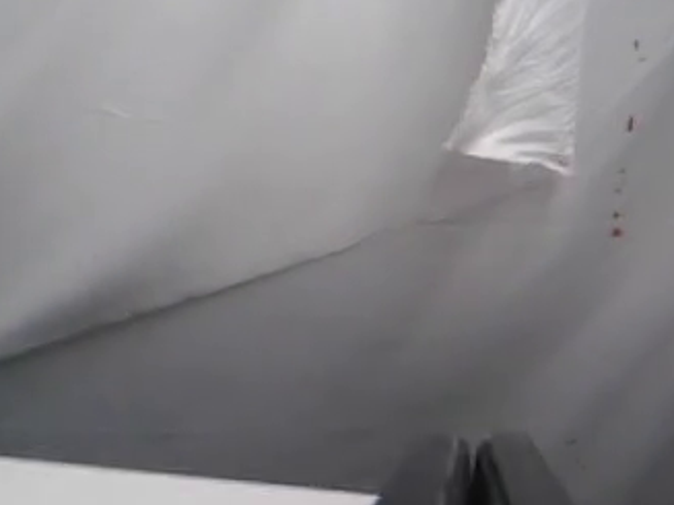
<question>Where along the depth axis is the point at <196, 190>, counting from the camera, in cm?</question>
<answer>The camera is 101.1 cm from the point at <196, 190>.</answer>
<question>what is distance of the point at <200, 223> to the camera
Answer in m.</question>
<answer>Roughly 1.024 m.</answer>
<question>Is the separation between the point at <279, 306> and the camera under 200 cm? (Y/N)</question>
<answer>Y</answer>
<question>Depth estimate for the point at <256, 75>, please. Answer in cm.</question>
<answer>Somewhere near 95.5 cm.</answer>
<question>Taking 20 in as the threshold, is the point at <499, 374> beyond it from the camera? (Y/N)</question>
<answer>Y</answer>
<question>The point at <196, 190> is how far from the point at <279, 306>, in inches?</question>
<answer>Roughly 5.7 in.</answer>
